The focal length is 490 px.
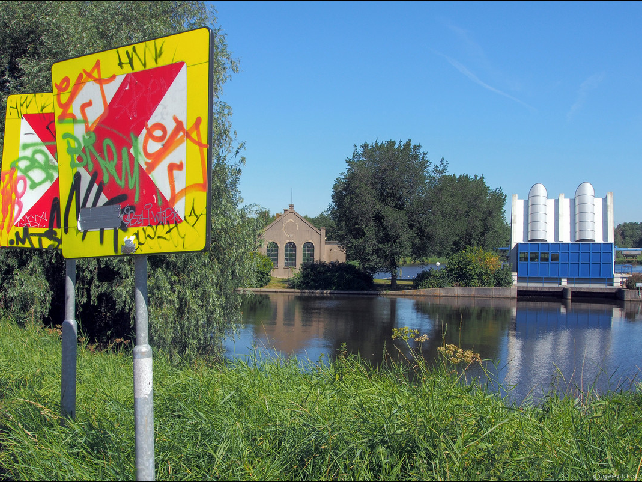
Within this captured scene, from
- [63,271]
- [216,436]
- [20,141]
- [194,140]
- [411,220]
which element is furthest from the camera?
[411,220]

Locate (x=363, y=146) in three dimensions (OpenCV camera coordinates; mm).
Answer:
(3182, -7129, 37145)

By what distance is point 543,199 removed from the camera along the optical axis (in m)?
38.1

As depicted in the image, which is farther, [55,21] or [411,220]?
[411,220]

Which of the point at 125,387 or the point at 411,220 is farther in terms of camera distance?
the point at 411,220

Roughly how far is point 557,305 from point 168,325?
26.5 m

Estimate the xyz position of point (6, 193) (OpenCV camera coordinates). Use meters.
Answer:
(-2.41, -0.37, 3.85)

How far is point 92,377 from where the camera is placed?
514 cm

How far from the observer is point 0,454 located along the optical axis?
360 centimetres

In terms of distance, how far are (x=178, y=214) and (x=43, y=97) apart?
2842 mm

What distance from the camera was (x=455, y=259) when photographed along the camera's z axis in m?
35.8

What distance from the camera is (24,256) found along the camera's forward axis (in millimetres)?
10901

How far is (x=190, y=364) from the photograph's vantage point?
7.10 metres

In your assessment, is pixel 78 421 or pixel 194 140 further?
pixel 78 421

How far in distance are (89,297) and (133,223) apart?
35.9ft

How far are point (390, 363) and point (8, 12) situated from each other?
1225cm

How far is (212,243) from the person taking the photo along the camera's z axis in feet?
37.7

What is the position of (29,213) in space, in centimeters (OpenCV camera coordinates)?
(-219, -21, 377)

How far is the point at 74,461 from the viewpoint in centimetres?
305

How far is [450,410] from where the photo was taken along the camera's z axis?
3.28m

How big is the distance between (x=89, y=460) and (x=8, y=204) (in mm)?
2031

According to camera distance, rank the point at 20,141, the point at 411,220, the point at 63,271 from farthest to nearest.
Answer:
the point at 411,220 → the point at 63,271 → the point at 20,141

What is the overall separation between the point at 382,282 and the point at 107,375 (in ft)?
123
